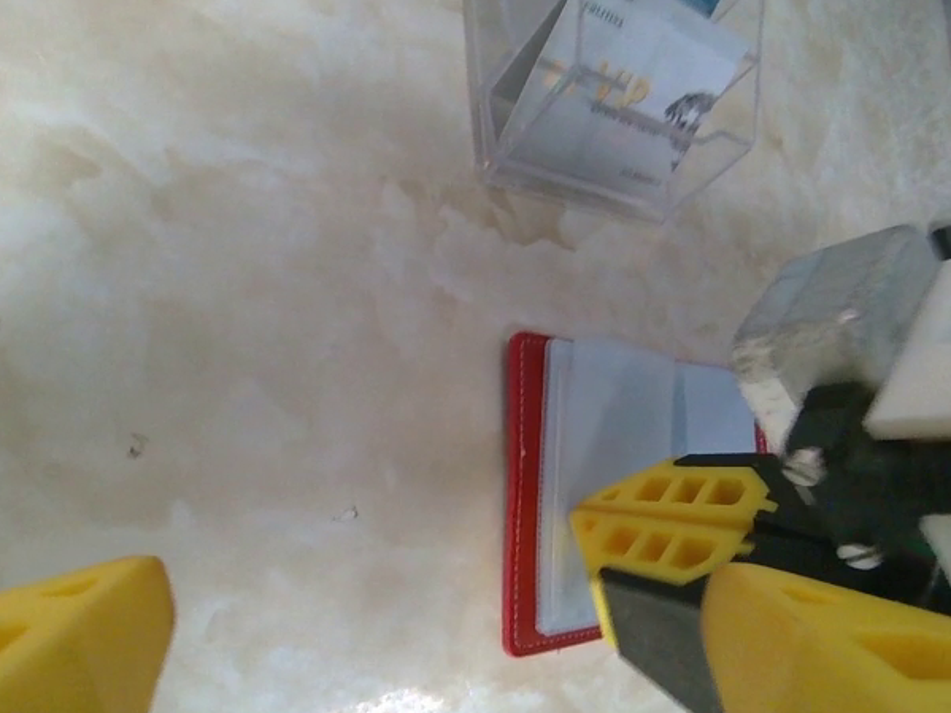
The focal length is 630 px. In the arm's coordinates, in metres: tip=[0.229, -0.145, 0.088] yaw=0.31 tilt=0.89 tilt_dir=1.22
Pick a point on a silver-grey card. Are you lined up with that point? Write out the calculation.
Silver-grey card: at (634, 111)
Going straight down, the gripper lands at: (249, 551)
Offset right in the image ≈ 0.117 m
Offset up in the image ≈ 0.150 m
Image right, in the arm's axes = (cos(yaw), sin(yaw)) = (cos(0.31), sin(0.31)) = (0.952, 0.305)
Image up, in the arm's axes = (-sin(yaw), cos(yaw)) = (-0.305, 0.952)
Move = offset right × image right + offset up × image up = 0.117 × (0.952, 0.305) + 0.150 × (-0.305, 0.952) = (0.066, 0.178) m
Target = tip + move = (0.229, -0.145) + (0.066, 0.178) = (0.295, 0.033) m
Length of the move = √(0.066² + 0.178²) = 0.190 m
Lined up (within 0.02 m)? 0.190 ≥ 0.02, so no
